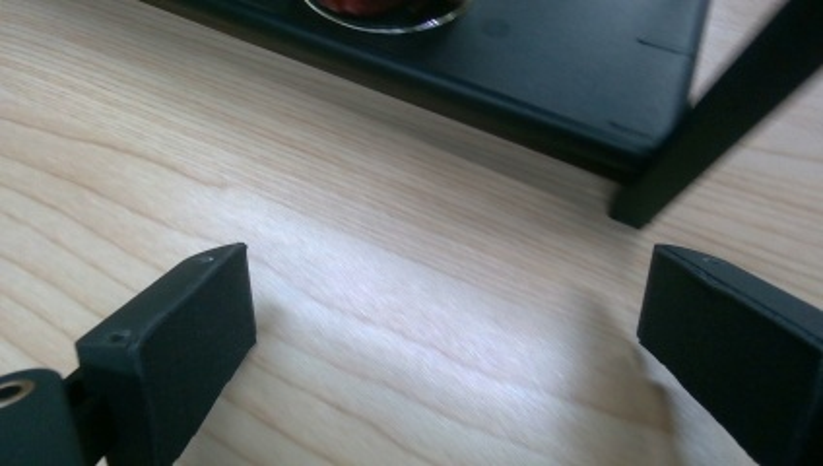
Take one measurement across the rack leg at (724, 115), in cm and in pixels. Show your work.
True size ≈ 1.0 cm
Edge pixels: (703, 96), (744, 133)
Size in pixels = √((744 − 703)² + (133 − 96)²) = 55 px
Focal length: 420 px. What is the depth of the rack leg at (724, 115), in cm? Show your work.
Distance = focal length × true size ÷ size in pixels = 420 × 1.0 ÷ 55 = 7.6 cm
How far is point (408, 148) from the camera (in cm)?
12.6
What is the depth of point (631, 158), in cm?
10.6
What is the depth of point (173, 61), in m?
0.139
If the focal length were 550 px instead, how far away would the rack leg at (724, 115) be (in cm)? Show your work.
Distance = focal length × true size ÷ size in pixels = 550 × 1.0 ÷ 55 = 10.0 cm
